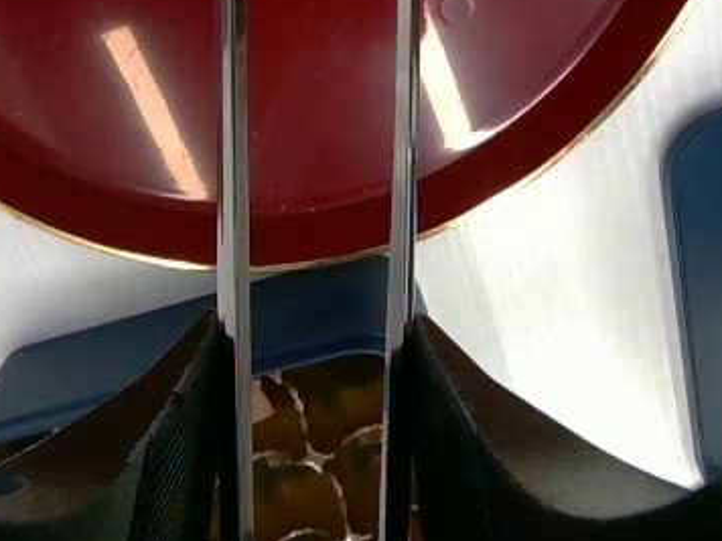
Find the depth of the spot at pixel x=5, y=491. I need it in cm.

7

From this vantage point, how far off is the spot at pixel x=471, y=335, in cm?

32

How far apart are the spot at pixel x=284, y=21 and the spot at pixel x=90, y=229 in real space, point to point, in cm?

10

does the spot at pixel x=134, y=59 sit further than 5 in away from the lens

yes

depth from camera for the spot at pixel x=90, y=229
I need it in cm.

27

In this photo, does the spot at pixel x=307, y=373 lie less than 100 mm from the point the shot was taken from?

no

